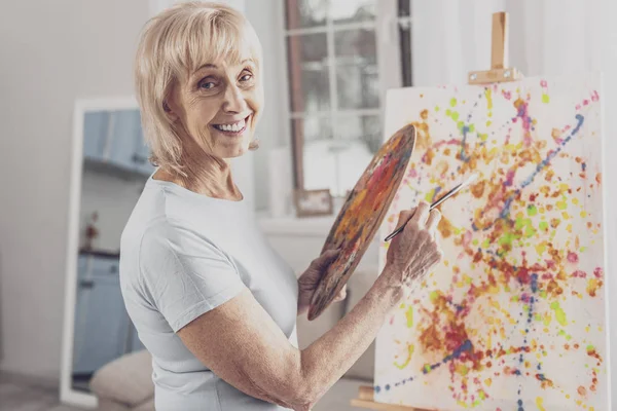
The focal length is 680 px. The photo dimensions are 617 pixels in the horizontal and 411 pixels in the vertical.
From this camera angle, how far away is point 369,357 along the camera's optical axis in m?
2.65

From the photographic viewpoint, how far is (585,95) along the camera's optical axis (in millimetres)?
1504

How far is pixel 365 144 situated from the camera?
3.40m

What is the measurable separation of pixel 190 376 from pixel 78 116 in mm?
2558

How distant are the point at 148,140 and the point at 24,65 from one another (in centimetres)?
279

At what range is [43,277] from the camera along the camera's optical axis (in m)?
3.69

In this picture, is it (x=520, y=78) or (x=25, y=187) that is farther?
(x=25, y=187)

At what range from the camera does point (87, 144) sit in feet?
11.1

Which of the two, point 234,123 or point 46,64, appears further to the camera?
point 46,64

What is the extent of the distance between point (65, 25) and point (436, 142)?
2.52 metres

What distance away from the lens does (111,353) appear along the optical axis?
3.29 m

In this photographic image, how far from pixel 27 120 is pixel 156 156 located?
2765mm

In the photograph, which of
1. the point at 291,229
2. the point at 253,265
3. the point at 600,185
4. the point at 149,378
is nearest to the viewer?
the point at 253,265

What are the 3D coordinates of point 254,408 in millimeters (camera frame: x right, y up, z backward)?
(-97, -363, -1212)

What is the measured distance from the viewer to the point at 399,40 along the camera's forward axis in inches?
112

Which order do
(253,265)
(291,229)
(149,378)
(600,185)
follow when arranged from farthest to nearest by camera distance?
(291,229) > (149,378) > (600,185) > (253,265)

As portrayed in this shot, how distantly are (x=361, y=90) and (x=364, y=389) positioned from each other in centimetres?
197

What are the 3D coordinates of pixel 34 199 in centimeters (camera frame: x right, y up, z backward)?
(-149, 3, -368)

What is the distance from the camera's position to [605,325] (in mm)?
1450

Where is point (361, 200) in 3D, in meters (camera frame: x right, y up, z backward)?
(0.11, 0.01, -1.46)

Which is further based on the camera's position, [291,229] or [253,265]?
[291,229]

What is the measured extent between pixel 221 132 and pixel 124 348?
2348mm

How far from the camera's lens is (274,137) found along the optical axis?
355 centimetres
